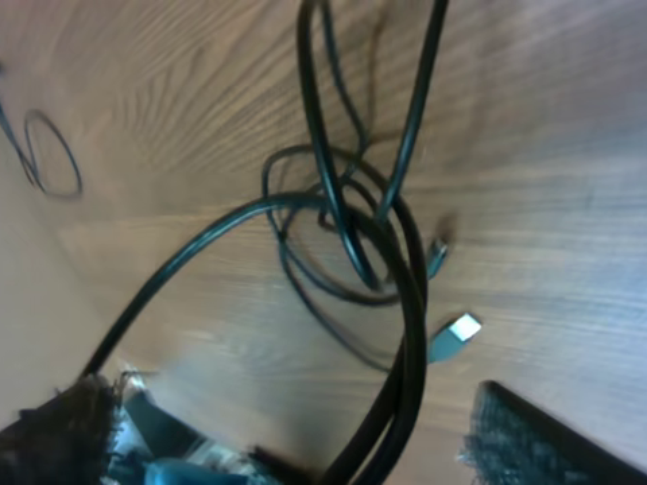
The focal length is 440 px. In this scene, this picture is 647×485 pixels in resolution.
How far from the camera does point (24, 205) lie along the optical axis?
2.593 feet

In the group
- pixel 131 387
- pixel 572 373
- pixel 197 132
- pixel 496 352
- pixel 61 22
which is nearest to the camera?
pixel 572 373

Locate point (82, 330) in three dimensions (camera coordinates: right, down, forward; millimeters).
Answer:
(-483, 177, 853)

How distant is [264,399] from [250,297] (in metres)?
0.164

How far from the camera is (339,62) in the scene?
9.61 inches

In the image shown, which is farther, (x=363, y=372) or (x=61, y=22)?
(x=61, y=22)

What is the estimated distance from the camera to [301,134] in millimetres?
287

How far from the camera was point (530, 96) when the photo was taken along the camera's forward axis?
0.192 meters

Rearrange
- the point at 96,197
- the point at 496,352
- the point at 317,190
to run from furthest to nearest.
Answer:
the point at 96,197 → the point at 317,190 → the point at 496,352

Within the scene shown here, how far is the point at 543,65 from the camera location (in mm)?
184

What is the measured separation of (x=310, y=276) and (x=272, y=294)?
0.064 meters

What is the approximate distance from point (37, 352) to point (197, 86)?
2.349 feet

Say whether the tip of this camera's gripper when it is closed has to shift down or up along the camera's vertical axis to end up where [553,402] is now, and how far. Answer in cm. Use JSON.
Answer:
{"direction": "down", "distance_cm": 5.9}

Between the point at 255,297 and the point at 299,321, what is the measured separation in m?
0.058

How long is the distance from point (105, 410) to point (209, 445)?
804 mm

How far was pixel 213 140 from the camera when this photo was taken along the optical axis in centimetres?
35.2

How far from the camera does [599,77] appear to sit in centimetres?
17.4

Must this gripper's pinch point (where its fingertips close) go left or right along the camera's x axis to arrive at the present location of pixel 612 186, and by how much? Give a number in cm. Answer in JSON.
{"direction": "right", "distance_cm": 12.6}

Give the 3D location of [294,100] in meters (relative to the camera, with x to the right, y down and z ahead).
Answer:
(-0.019, -0.091, 0.277)

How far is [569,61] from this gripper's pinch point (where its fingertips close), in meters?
0.169

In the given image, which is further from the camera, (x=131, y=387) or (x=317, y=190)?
(x=131, y=387)

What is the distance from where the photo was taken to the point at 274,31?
26.2 centimetres

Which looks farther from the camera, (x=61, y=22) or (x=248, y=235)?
(x=61, y=22)

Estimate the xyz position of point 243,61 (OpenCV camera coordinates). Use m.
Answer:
(-0.054, -0.122, 0.289)

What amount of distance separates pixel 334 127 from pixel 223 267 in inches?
8.90

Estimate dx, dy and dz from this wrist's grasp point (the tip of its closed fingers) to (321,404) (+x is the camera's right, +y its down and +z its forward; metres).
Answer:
(0.002, 0.130, 0.348)

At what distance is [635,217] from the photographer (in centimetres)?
18.9
